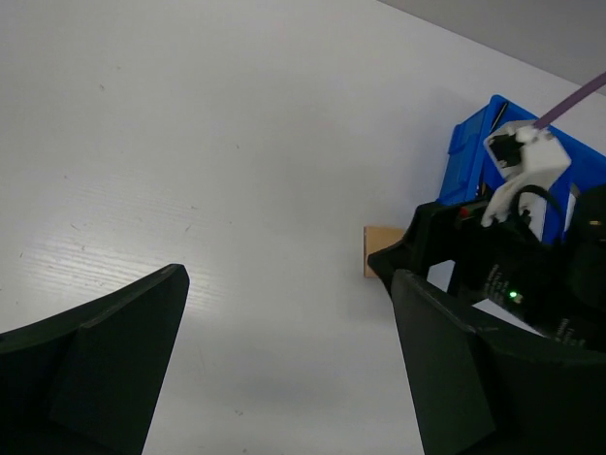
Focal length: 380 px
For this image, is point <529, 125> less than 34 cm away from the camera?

yes

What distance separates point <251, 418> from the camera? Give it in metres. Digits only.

0.412

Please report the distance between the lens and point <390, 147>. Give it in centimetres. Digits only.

54.0

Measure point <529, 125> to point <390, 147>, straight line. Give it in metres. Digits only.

0.282

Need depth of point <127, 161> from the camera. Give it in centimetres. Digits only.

43.1

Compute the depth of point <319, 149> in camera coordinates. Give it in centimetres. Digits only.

50.6

